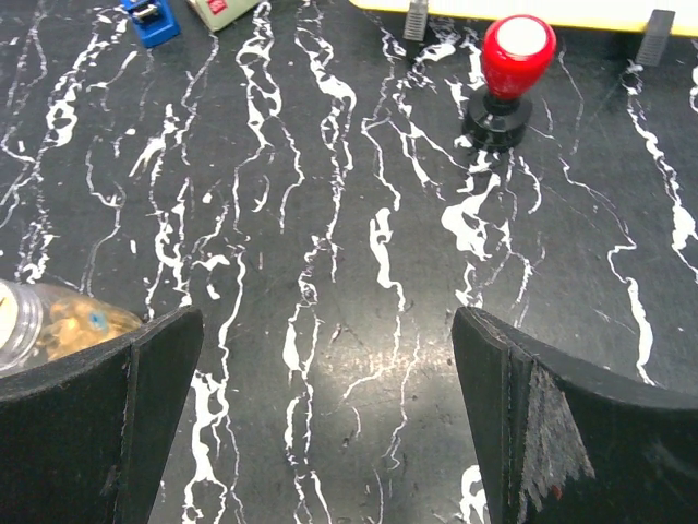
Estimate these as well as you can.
Prompt: How far would I have to move to get from the amber bottle at [49, 325] to the spot at [100, 228] in a straight line?
[A] 40 mm
[B] 70 mm
[C] 22 mm
[D] 123 mm
Response: D

Prompt: Find the distance between the spot at [100, 228] and the camera.
[A] 296 mm
[B] 1219 mm
[C] 601 mm
[D] 146 mm
Response: A

Prompt: What distance is the amber bottle at [49, 325] from the camera at?
[A] 803 mm
[B] 393 mm
[C] 192 mm
[D] 1642 mm
Response: C

Prompt: I'm trying to figure out if the spot at [287, 105] or the spot at [638, 211] is closer to the camera. Which?
[A] the spot at [638, 211]
[B] the spot at [287, 105]
Response: A

Prompt: Estimate how far from the lens the spot at [543, 466] is.
[A] 157 mm
[B] 84 mm
Response: B

